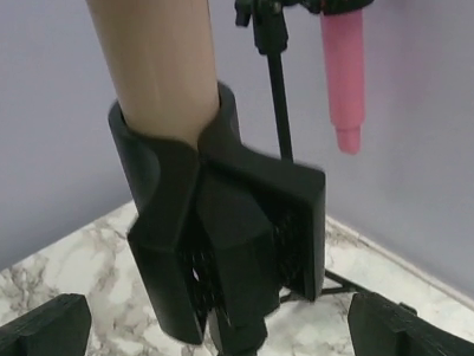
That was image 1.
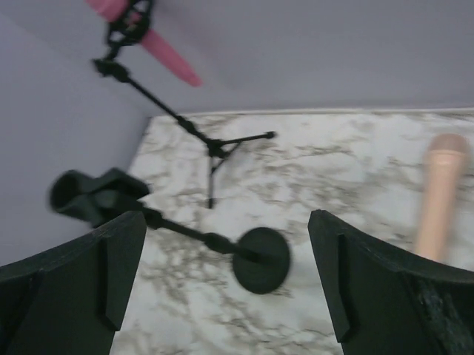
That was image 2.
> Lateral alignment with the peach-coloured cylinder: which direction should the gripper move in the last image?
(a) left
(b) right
(b)
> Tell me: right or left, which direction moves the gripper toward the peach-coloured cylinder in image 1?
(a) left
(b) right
(a)
